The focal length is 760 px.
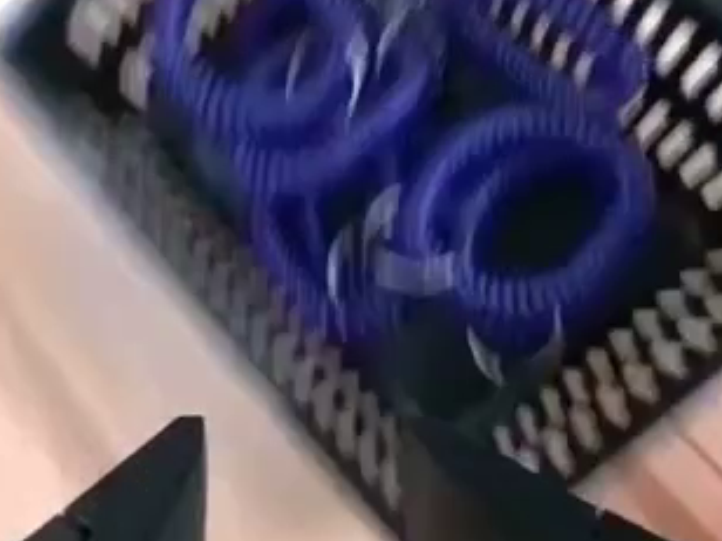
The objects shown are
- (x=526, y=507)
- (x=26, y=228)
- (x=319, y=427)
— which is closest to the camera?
(x=526, y=507)

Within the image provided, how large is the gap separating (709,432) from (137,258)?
0.15 m

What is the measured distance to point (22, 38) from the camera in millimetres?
170

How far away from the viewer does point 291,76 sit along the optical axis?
0.20 meters

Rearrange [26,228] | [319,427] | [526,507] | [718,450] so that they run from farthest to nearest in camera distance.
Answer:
[26,228] → [718,450] → [319,427] → [526,507]

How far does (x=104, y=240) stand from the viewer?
0.21 meters

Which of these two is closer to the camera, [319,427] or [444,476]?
[444,476]

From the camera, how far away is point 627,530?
2.87 inches

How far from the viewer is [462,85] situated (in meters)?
0.19

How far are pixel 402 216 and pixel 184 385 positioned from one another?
2.90 inches

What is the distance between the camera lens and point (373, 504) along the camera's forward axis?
0.16 meters

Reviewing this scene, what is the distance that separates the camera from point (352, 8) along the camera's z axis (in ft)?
0.65

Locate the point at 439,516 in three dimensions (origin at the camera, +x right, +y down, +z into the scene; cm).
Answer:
(0.9, 2.9, 8.9)

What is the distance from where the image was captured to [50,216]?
0.701 feet

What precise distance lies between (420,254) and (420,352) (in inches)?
0.94

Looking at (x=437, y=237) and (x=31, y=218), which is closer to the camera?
(x=437, y=237)

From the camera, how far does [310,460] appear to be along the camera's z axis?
0.20m

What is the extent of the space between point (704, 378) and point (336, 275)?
3.16 inches

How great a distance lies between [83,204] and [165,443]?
14.1 cm

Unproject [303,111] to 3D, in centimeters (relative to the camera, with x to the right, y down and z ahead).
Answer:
(-1.5, -3.9, 19.1)

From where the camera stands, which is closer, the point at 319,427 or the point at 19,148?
the point at 319,427

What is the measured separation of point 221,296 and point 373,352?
3.9 cm

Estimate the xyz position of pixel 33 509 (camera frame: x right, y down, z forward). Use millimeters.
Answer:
(-92, 68, 200)
